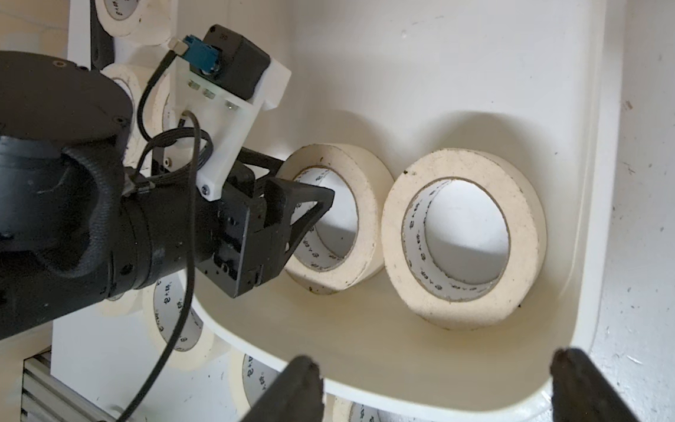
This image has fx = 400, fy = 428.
the surface at (364, 149) distance to camera ... 0.344 m
the surface at (225, 215) distance to camera ... 0.282 m
the surface at (208, 379) distance to camera ... 0.502 m
the surface at (603, 226) distance to camera ... 0.165 m
the surface at (442, 53) distance to camera ... 0.292 m
the surface at (287, 241) distance to camera ... 0.311 m
depth reading for the surface at (563, 179) ... 0.249 m
Distance (the surface at (208, 379), the surface at (442, 53)) ... 0.411 m
